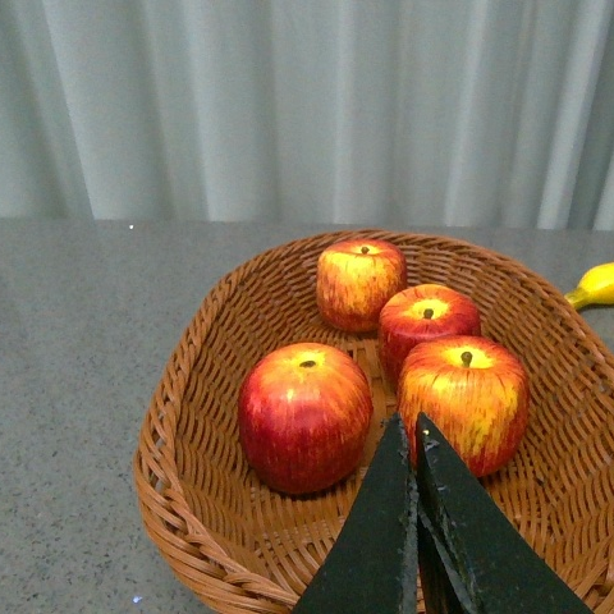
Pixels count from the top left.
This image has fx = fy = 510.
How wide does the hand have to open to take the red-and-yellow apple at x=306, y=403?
0.064m.
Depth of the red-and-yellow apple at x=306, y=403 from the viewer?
0.238m.
